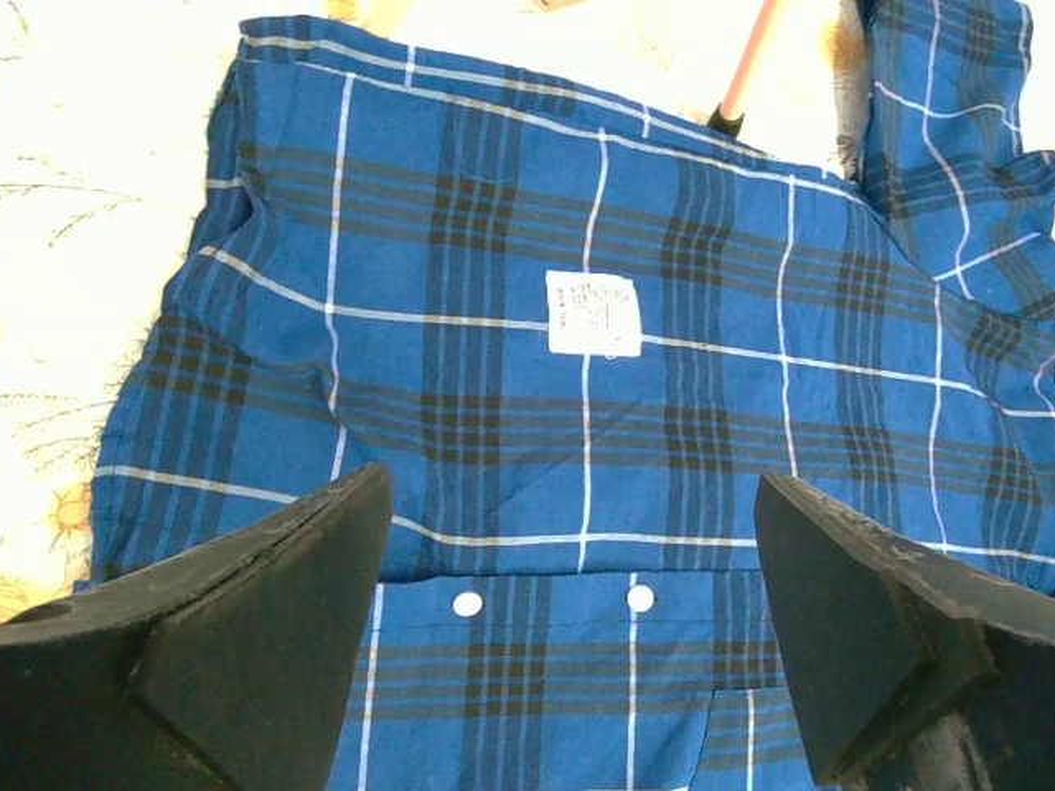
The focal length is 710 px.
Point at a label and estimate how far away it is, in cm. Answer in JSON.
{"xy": [595, 313], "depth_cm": 36.7}
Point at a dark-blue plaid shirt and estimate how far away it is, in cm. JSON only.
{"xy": [867, 312], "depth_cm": 44.2}
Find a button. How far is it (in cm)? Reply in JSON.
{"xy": [468, 600], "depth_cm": 32.9}
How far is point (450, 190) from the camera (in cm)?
33.9
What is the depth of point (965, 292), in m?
0.475
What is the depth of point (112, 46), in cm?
31.1
